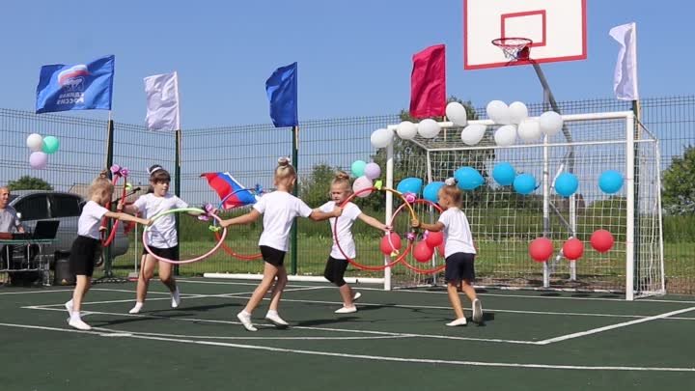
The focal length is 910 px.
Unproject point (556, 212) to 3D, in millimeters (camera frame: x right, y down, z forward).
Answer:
(3676, 306, 15930)

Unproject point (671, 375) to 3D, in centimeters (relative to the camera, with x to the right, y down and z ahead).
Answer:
(243, 135, 681)

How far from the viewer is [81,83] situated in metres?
19.3

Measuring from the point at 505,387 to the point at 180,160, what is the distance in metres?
14.9

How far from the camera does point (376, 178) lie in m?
16.0

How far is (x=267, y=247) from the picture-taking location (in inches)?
372

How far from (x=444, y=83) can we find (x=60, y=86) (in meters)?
8.24

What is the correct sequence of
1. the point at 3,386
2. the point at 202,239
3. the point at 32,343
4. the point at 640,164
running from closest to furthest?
the point at 3,386 < the point at 32,343 < the point at 640,164 < the point at 202,239

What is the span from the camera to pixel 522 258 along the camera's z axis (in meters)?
17.6

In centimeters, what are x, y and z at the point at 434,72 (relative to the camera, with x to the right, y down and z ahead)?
(162, -227, 1680)

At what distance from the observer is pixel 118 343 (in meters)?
8.57

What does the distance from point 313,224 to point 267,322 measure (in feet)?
32.6

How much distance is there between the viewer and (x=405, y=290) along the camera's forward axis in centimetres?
1597

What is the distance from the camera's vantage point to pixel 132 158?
19.7m

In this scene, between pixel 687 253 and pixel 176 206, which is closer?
pixel 176 206

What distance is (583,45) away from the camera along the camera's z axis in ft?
51.4

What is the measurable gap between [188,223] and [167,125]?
237 cm

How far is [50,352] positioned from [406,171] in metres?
10.5

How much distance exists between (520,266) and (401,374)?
39.5ft

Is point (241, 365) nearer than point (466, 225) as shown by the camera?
Yes

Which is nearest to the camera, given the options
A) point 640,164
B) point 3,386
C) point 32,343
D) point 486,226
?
point 3,386

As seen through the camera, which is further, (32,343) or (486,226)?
(486,226)

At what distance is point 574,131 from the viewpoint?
1547cm
